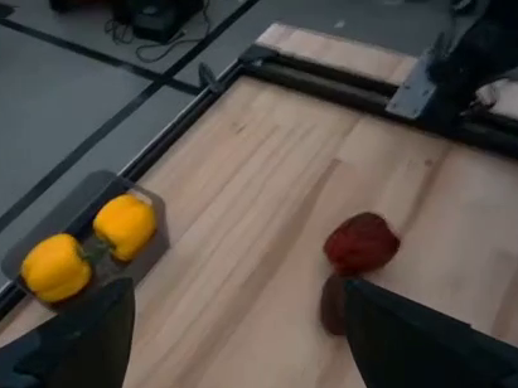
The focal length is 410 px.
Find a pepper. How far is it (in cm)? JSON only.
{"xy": [125, 224], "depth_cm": 53.1}
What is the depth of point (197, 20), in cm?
262.4
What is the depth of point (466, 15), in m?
2.243
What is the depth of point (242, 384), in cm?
47.7
